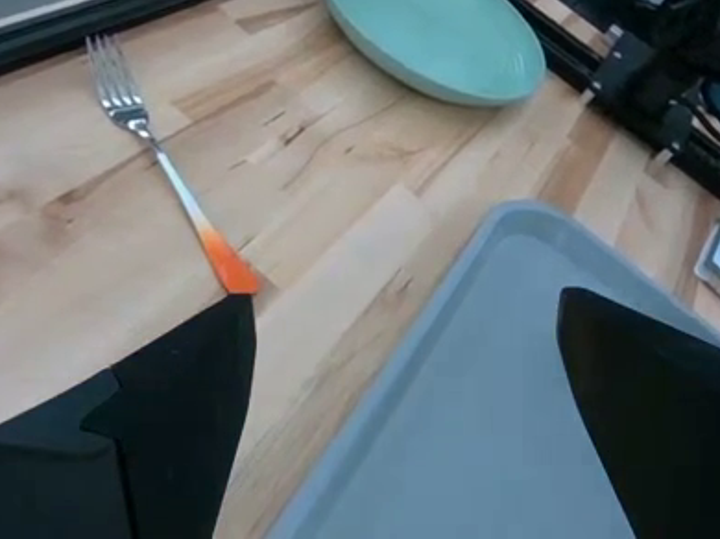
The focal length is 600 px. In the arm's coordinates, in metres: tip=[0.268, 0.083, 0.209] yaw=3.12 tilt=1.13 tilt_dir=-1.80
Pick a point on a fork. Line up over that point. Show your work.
Fork: at (120, 102)
Spot straight below the gripper: below the picture
Gap right in the picture ≈ -0.091 m
Gap up in the picture ≈ 0.268 m
Picture right, in the arm's axes = (cos(yaw), sin(yaw)) = (cos(3.12), sin(3.12)) = (-1.000, 0.022)
Picture up, in the arm's axes = (-sin(yaw), cos(yaw)) = (-0.022, -1.000)
Move = gap right × picture right + gap up × picture up = -0.091 × (-1.000, 0.022) + 0.268 × (-0.022, -1.000) = (0.085, -0.270) m
Goal = tip + move = (0.268, 0.083) + (0.085, -0.270) = (0.353, -0.187) m
Length of the move = √(0.085² + (-0.270)²) = 0.283 m
Lined up to begin with (within 0.02 m)? 0.283 ≥ 0.02, so no
